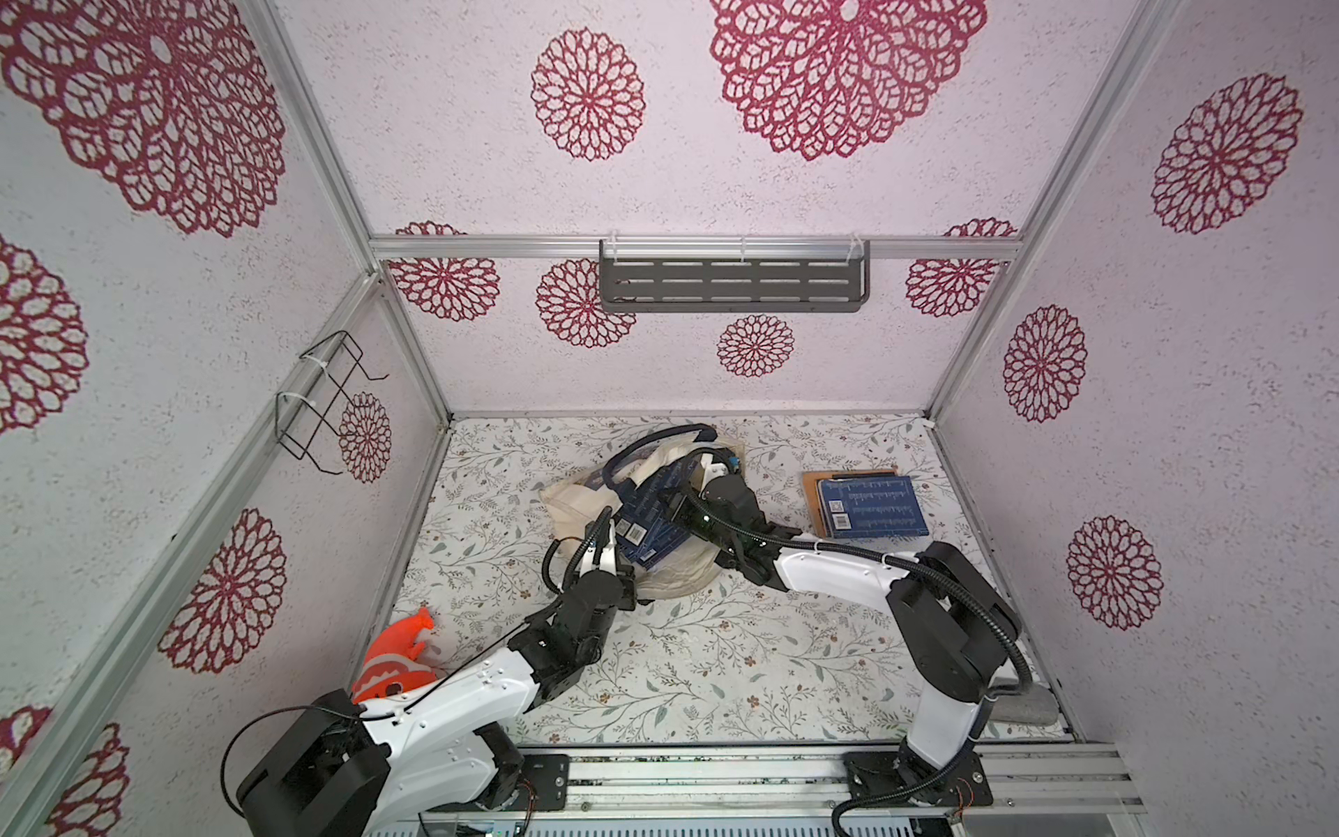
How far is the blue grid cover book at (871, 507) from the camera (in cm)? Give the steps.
Physical size: about 19.3 cm
Edge pixels: (822, 510), (920, 504)
Size in the image = sqrt((920 - 822)^2 + (510 - 504)^2) = 98 px
Focal length: about 520 px
Depth = focal length * physical size / size in the image = 520 * 19.3 / 98 = 102.4 cm
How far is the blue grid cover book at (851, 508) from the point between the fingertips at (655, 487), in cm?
41.4
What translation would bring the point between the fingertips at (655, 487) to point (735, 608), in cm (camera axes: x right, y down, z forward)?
14.2, 21.9, 4.9
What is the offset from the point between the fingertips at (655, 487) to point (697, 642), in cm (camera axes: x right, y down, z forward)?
7.0, 26.5, 0.4
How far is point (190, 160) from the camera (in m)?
0.608
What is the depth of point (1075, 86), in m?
0.774
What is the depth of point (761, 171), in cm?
86.3
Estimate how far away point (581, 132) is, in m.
0.819
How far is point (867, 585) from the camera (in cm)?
55.0
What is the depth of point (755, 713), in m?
0.820
